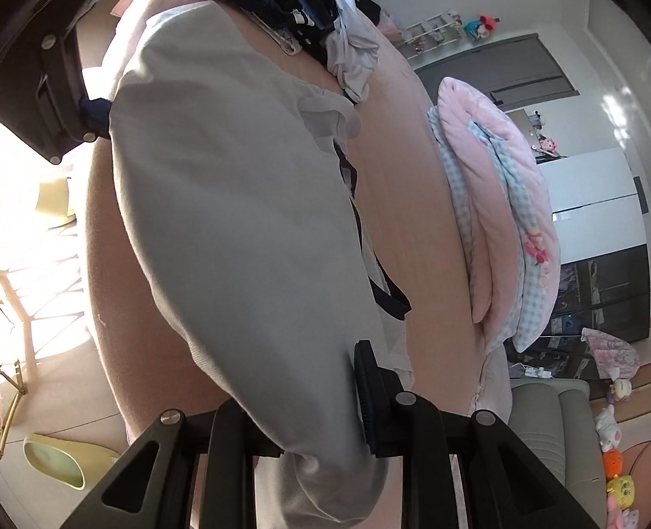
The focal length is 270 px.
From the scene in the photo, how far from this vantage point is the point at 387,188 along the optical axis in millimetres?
383

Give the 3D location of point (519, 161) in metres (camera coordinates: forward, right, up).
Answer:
(0.648, 0.626, 0.348)

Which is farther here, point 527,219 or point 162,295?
point 527,219

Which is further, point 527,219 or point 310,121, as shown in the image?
point 527,219

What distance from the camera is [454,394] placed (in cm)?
47.3

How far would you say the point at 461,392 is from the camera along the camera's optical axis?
20.46 inches

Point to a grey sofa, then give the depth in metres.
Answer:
(542, 409), 0.810 metres

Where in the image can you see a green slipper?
(57, 460)

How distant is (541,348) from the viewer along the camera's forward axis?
5.092 feet

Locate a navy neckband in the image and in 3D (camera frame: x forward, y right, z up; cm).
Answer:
(387, 298), at (21.0, 5.0, -2.7)

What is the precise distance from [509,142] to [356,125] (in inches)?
28.99

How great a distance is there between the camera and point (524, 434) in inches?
28.08

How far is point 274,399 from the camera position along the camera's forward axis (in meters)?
0.068

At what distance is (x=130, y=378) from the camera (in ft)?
0.313

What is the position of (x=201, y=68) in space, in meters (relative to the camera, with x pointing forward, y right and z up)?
(0.104, -0.068, 0.108)

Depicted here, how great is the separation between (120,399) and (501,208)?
87.7 cm

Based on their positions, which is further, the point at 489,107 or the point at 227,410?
the point at 489,107

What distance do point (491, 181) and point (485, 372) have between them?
65.6 cm

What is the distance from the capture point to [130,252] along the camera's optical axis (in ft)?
0.356

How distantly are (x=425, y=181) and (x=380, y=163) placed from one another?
0.244 metres
